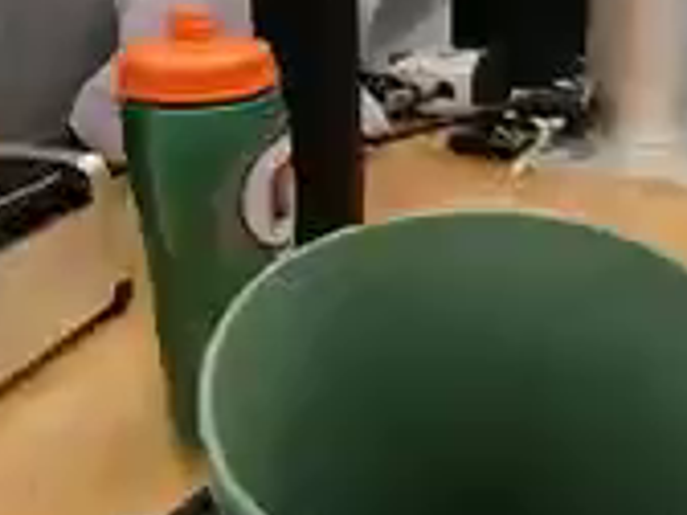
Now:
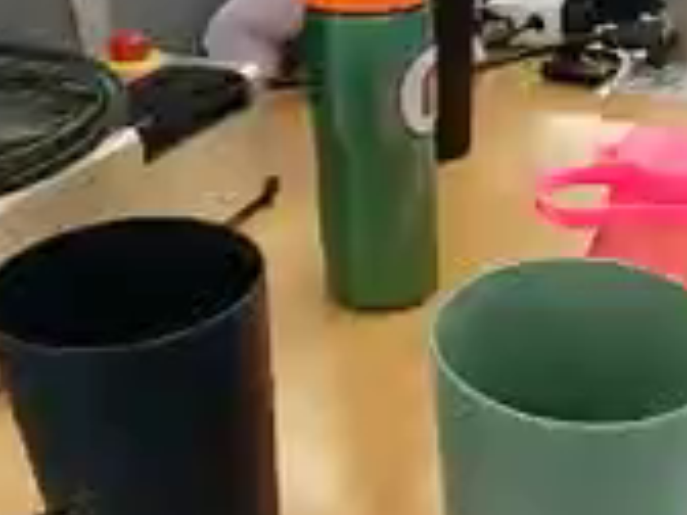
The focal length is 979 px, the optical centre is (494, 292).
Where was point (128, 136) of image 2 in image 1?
out of view
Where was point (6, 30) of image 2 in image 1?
out of view
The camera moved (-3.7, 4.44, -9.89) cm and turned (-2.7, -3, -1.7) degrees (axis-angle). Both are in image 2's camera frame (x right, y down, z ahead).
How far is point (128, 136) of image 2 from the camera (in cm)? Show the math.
Same point in image 1: out of view, so can't triangulate
Estimated depth ~ 58.8 cm
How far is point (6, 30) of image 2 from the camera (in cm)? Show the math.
Same point in image 1: out of view, so can't triangulate
Estimated depth ~ 75.8 cm
